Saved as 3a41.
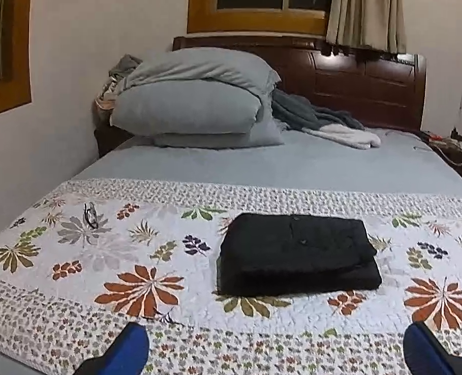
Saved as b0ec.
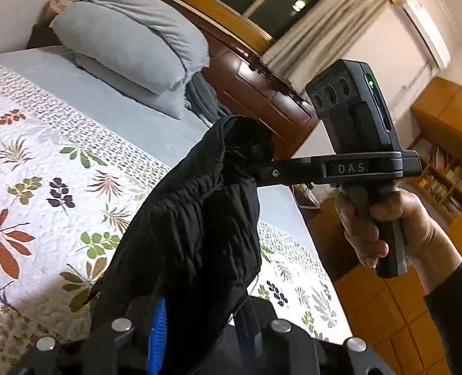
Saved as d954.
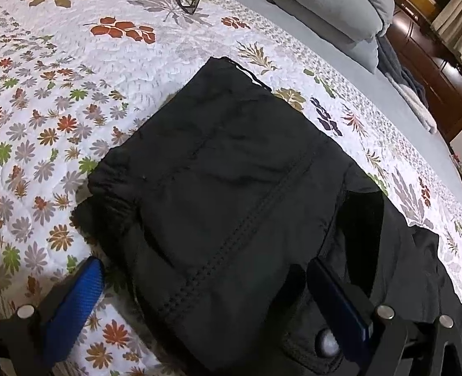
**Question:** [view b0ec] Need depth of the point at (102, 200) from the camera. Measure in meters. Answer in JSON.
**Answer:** {"value_m": 0.50}

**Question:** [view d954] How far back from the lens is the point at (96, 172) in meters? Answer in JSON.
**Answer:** {"value_m": 0.10}

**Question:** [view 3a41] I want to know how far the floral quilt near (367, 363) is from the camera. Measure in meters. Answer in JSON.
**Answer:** {"value_m": 0.39}

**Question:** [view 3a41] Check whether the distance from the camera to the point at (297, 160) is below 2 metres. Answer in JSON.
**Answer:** {"value": true}

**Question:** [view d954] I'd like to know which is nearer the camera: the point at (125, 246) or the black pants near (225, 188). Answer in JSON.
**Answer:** {"value": "point at (125, 246)"}

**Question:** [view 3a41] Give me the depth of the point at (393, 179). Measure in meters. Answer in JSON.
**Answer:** {"value_m": 1.14}

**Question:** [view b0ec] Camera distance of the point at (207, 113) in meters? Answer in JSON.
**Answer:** {"value_m": 1.49}

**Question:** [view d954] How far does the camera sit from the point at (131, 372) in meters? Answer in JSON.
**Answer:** {"value_m": 0.09}

